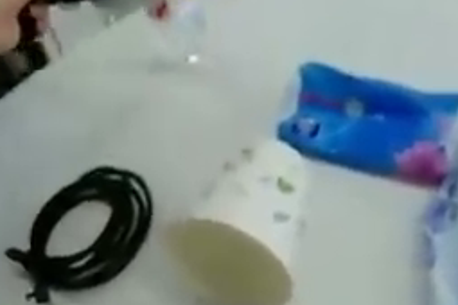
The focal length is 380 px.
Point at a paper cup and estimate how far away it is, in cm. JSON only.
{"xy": [237, 239], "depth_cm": 16.5}
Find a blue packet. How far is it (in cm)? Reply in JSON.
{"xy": [358, 122], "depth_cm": 27.9}
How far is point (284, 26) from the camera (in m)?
0.474
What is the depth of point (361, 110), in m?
0.286
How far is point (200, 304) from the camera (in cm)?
20.9
